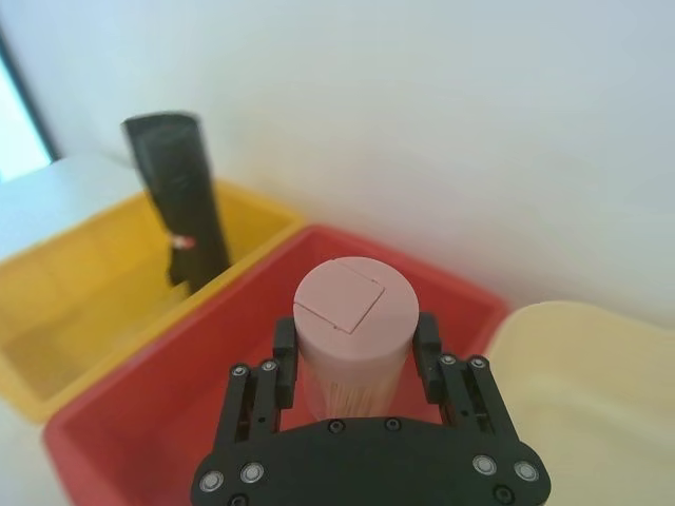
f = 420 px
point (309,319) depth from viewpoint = 16cm
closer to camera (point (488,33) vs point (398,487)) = point (398,487)
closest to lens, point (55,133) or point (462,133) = point (462,133)
